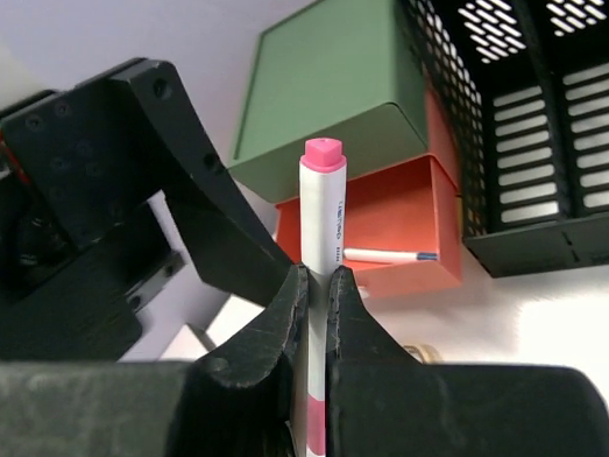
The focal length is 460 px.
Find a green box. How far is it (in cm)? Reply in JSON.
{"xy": [335, 71], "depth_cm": 41.9}
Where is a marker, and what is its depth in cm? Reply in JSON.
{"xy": [323, 169], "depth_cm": 12.4}
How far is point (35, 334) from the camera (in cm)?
13.8
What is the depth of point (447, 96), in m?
0.459
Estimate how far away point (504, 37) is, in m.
0.513
